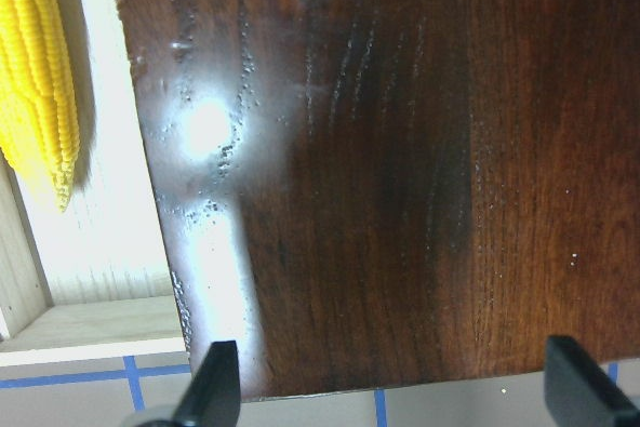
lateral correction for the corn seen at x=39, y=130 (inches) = left by 7.1
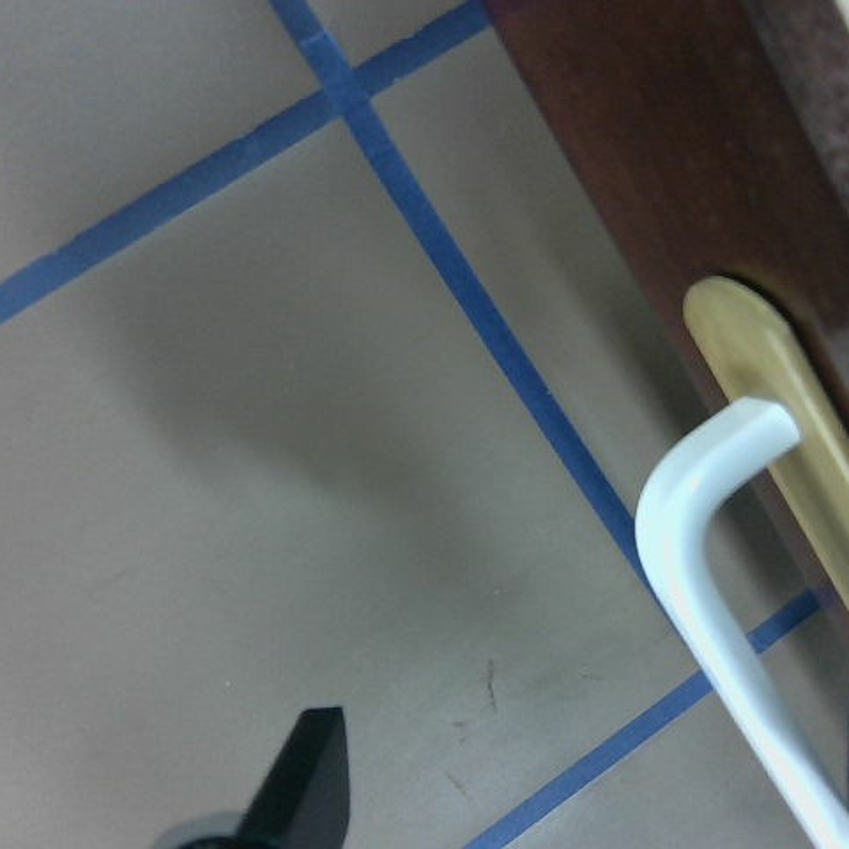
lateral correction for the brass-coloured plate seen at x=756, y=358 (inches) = right by 1.1
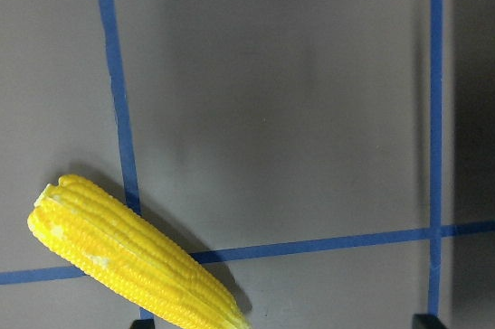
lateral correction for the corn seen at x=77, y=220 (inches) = left by 4.8
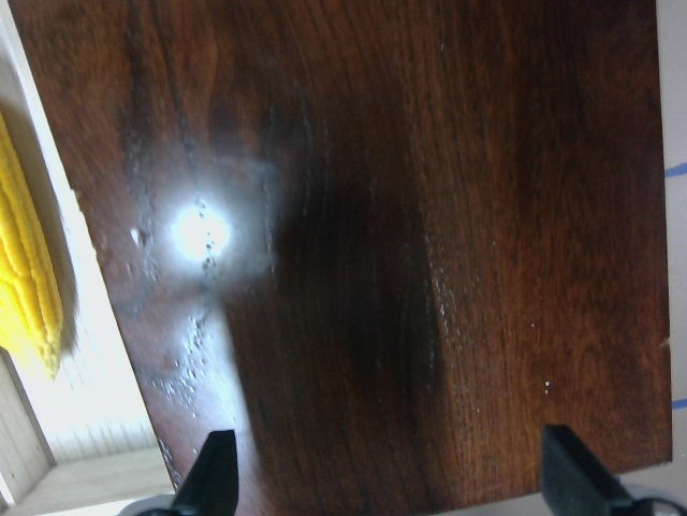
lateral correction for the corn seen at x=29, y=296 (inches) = left by 7.5
